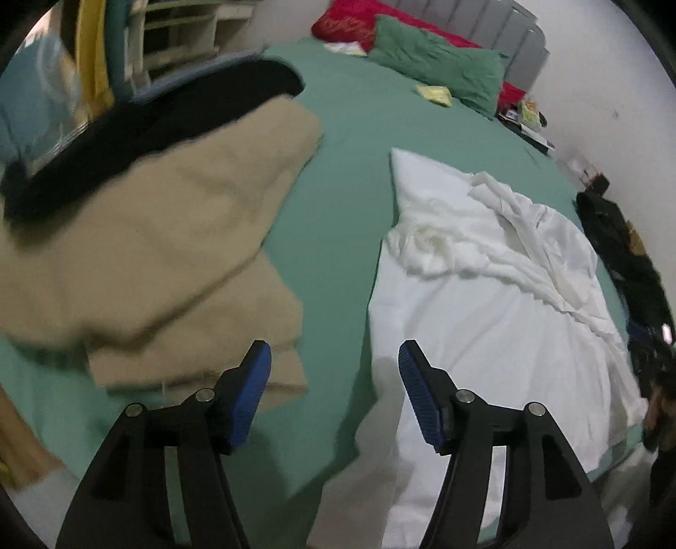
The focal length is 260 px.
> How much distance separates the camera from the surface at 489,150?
19.4 inches
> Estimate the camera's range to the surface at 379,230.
8.5 inches
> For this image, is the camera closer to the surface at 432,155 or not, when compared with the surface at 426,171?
No
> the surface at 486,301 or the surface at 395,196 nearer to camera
The surface at 486,301
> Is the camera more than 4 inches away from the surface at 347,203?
Yes
